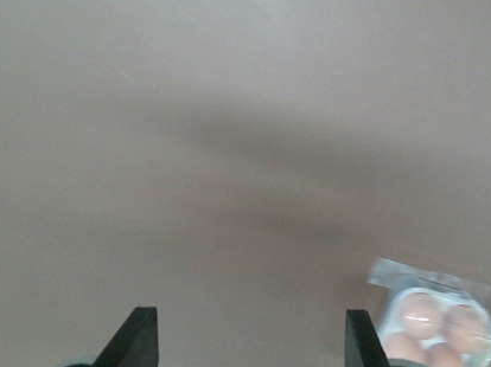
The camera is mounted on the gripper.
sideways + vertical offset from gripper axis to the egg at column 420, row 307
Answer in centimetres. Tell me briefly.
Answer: The gripper should go 14.6cm to the right and 11.0cm down.
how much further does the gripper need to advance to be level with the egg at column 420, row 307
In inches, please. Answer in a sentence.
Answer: Along where the gripper points, the separation between its tips and the egg at column 420, row 307 is 10.7in.
